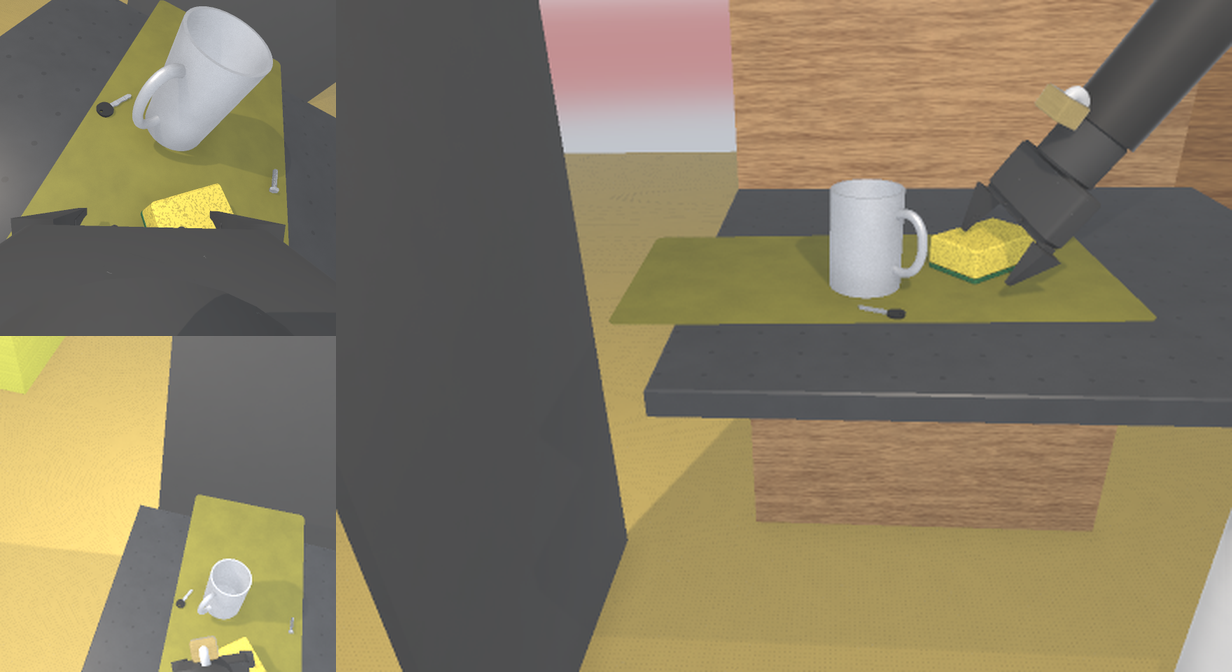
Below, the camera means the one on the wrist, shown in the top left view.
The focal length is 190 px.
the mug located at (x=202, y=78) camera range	14.6 cm
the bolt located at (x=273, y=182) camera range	26.0 cm
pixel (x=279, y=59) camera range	61.3 cm
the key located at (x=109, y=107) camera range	21.9 cm
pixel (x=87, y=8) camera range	28.3 cm
